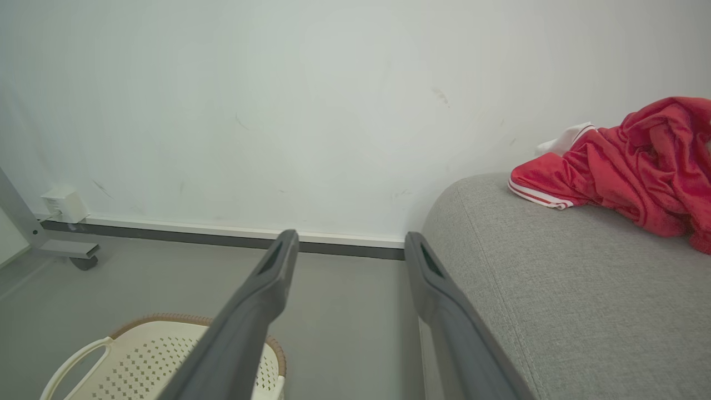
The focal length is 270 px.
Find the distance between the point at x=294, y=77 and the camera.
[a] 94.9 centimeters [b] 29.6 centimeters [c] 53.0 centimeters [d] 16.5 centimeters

c

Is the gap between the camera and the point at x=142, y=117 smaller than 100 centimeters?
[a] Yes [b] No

a

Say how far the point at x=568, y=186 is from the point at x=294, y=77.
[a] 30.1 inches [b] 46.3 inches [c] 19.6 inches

c

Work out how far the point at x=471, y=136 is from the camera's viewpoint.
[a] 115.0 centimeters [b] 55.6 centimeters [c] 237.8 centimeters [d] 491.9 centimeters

b

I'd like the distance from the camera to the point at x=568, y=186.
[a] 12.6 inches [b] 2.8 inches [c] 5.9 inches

a

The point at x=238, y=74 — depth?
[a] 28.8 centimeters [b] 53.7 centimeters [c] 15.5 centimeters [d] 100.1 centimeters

b

